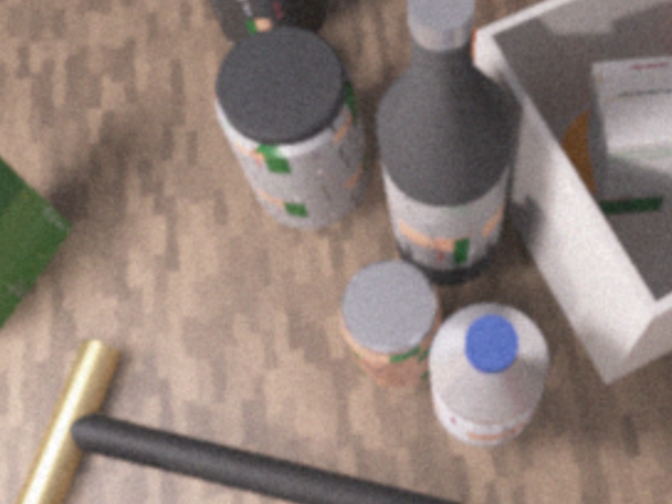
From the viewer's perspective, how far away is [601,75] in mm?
567

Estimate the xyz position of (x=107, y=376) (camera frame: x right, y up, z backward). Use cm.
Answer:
(-14.9, -8.1, -67.9)

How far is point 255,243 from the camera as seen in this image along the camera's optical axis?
2.353ft

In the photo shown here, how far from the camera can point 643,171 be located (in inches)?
22.20

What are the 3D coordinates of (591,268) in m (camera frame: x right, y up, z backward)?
(0.152, -0.010, -0.557)

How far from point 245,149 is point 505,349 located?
20.4cm

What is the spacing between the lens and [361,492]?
62.4 cm

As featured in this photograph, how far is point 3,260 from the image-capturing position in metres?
0.680

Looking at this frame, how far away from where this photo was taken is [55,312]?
71.8cm

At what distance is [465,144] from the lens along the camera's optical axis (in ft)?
1.627

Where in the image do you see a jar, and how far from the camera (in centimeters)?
(295,124), 57.8 centimeters

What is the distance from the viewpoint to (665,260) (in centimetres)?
67.1
